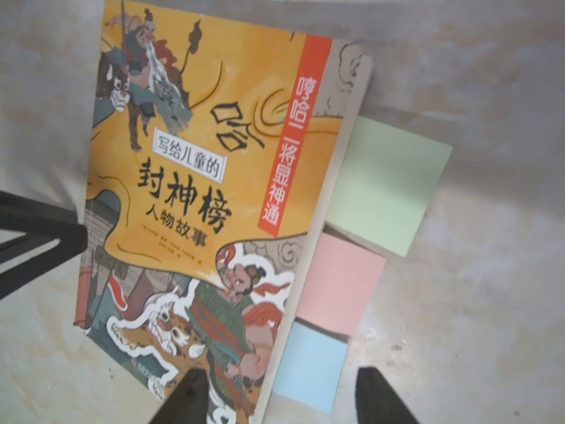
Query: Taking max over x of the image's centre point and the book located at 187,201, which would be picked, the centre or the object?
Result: the centre
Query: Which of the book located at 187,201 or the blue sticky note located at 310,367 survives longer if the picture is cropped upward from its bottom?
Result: the book
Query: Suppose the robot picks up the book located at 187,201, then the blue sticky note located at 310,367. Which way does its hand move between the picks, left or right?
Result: right
